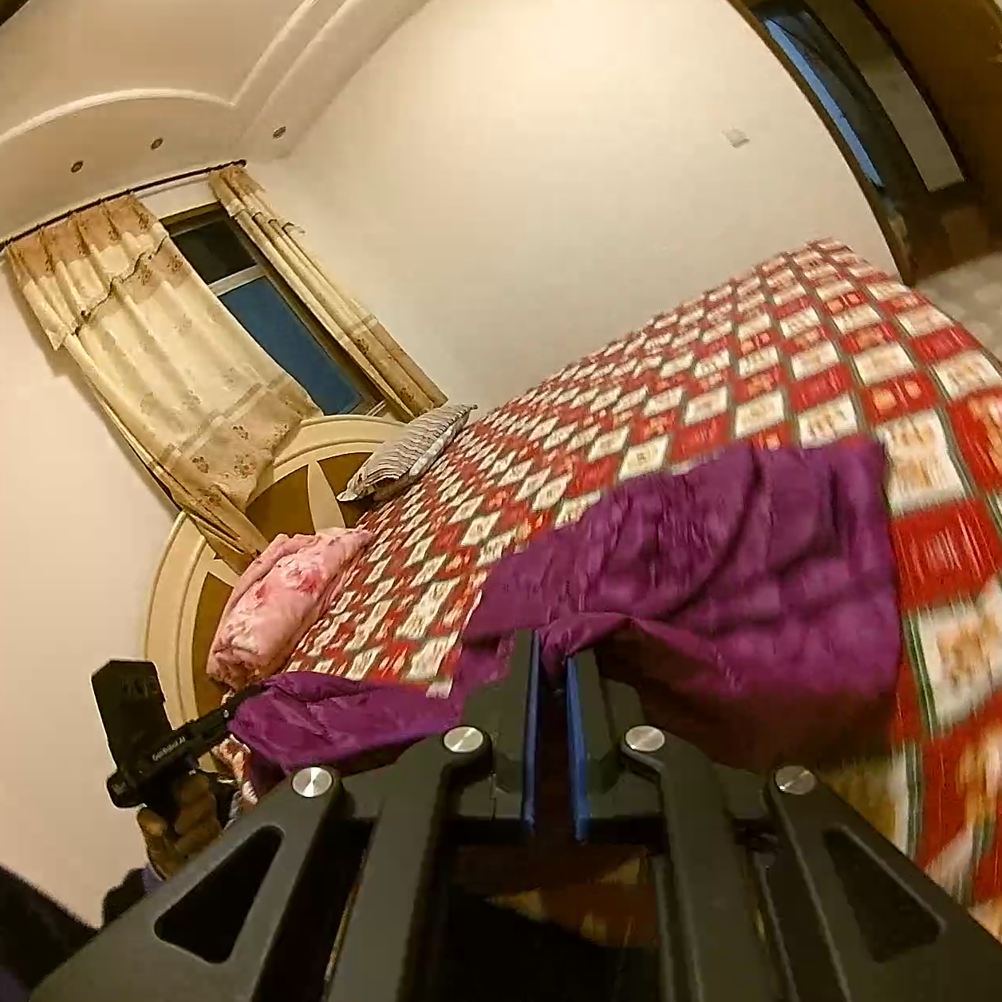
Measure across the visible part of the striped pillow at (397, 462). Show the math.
Actual size ≈ 67.2 cm
Edges: (352, 500), (468, 404)
Apparent size = √((468 − 352)² + (500 − 404)²) = 151 px
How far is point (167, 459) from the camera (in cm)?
139.4
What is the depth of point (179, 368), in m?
1.491
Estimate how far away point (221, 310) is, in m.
1.721
